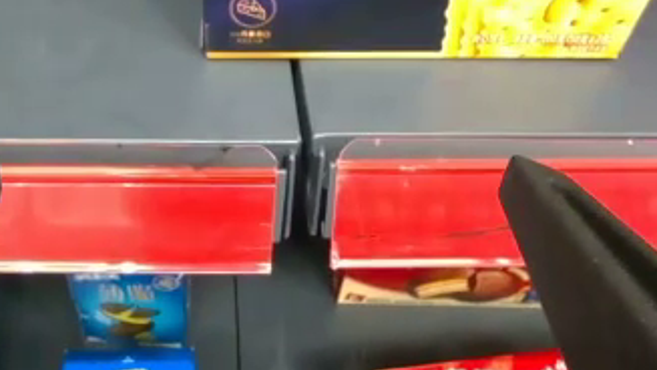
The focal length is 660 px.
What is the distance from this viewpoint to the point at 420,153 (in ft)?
0.77

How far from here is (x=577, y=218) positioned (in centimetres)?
11.4

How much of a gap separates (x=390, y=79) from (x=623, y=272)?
0.16 meters

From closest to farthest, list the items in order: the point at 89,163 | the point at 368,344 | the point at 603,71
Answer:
the point at 89,163
the point at 603,71
the point at 368,344

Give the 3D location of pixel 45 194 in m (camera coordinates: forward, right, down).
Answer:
(0.212, -0.097, 0.003)

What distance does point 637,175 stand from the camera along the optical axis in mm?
246

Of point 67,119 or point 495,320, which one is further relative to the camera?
point 495,320

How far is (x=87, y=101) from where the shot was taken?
0.23 m

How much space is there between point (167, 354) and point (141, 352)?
20 mm

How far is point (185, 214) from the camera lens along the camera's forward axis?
0.739 feet

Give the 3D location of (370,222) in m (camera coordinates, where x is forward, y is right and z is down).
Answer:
(0.238, 0.014, 0.013)

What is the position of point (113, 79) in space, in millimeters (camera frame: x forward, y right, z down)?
(238, -81, -40)

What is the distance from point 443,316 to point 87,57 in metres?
0.51

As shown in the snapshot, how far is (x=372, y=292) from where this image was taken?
65.9cm

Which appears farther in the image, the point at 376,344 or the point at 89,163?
the point at 376,344

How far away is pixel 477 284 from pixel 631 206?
415 mm

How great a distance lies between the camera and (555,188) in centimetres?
12.0

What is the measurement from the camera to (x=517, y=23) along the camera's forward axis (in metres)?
0.26

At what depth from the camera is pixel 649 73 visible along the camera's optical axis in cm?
27.7

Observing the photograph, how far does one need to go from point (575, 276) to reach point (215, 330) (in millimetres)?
557

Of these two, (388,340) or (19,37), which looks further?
(388,340)

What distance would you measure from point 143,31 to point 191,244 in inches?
3.65

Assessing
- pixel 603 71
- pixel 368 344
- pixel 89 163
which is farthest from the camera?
pixel 368 344
